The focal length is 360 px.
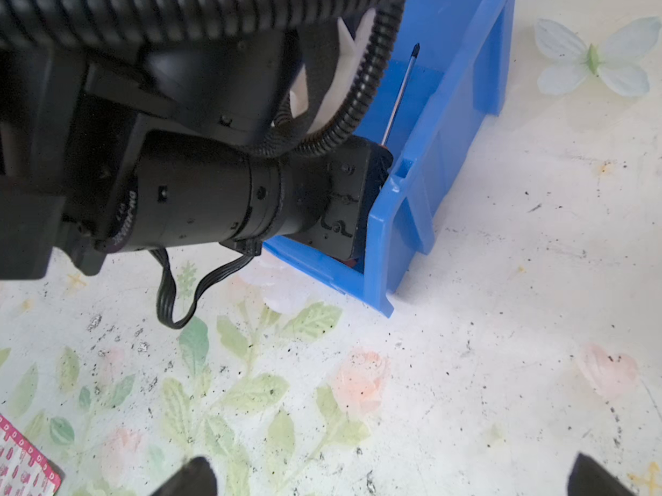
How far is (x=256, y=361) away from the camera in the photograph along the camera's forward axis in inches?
12.53

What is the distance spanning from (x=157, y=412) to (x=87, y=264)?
0.24 metres

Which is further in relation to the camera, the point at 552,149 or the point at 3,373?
the point at 3,373

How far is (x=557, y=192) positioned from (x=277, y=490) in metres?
0.31

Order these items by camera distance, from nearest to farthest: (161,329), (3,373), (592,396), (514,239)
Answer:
(592,396), (514,239), (161,329), (3,373)

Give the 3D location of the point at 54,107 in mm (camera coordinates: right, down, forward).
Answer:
(-66, -32, 103)

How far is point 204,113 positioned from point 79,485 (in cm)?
36.8

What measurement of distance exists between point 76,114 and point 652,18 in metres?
0.42

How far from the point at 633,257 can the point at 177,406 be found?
0.39 meters

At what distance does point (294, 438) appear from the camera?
0.28 meters

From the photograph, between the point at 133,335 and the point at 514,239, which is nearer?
the point at 514,239

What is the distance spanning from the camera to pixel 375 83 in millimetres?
120

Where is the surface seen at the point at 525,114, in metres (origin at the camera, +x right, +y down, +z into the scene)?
(0.173, -0.110, 0.300)

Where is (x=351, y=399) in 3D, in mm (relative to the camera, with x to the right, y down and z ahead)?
(17, 110, 276)

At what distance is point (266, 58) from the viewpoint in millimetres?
111

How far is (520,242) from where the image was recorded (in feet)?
0.87

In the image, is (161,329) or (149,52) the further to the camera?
(161,329)

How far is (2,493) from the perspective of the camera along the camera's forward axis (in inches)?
14.65

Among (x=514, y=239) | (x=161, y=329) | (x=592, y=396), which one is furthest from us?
(x=161, y=329)

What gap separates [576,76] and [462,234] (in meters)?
0.17

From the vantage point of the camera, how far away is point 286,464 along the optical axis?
27.8 centimetres

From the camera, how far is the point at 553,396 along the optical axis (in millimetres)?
221

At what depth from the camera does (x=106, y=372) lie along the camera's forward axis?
0.38 m
